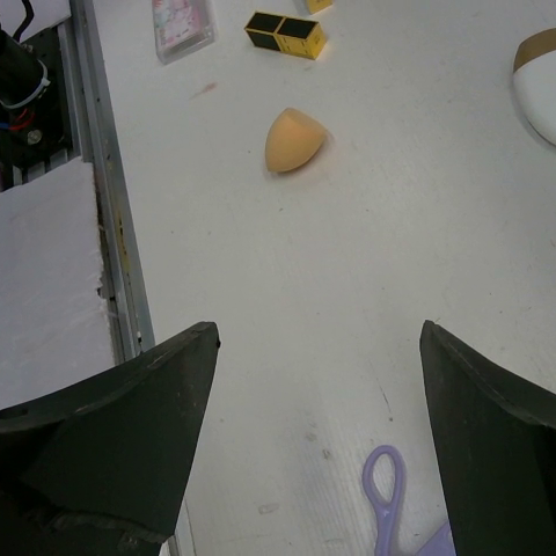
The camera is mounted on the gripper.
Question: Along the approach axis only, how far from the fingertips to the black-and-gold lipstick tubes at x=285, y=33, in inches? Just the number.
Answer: 13.8

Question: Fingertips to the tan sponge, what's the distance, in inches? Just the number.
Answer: 9.4

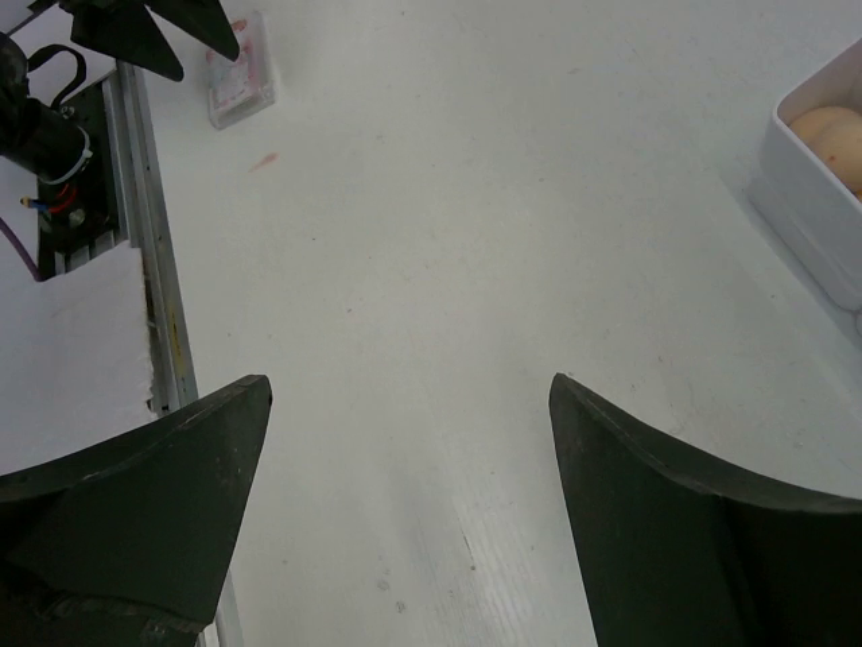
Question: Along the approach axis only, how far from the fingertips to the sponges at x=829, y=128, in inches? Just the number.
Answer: 5.6

